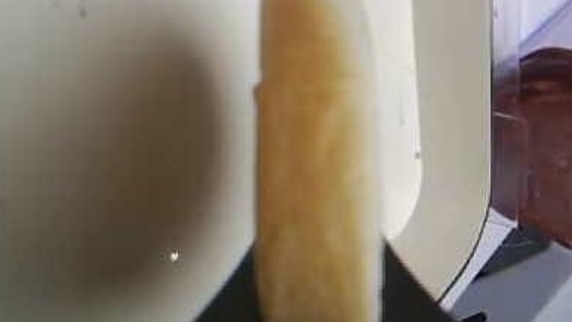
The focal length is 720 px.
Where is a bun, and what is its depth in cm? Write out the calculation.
Position in the image: (319, 244)
Edges: (255, 169), (378, 169)
Apparent span = 378 - 255 = 123 px
Actual span ≈ 1.4 cm
Depth = focal length · actual span / apparent span = 720 · 1.4 / 123 = 8.2 cm
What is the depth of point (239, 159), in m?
0.185
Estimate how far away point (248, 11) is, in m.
0.176
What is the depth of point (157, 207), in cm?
16.6
